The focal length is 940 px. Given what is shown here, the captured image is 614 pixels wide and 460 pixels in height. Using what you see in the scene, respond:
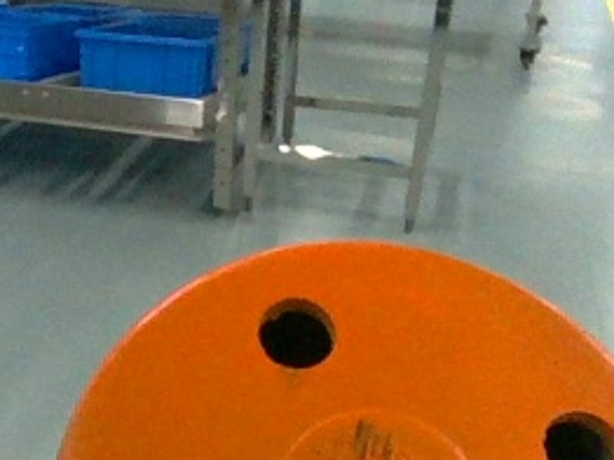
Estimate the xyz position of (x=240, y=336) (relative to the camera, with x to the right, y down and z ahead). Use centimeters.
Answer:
(-0.5, 0.8, 6.7)

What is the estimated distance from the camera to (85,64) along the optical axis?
2.421 meters

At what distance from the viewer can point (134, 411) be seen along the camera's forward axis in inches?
2.56

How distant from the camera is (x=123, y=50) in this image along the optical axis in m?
2.396

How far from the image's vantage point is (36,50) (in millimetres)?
2494

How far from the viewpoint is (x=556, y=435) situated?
0.228 ft

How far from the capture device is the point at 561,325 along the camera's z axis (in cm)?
7.0

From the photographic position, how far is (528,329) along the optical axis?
0.070 m

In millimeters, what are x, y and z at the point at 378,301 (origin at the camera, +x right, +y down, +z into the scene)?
(5, 5, 69)

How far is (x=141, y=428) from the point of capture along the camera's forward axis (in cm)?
6.5

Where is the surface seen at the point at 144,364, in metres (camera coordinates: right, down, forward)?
(-0.012, 0.010, 0.066)

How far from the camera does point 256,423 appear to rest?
0.066 meters
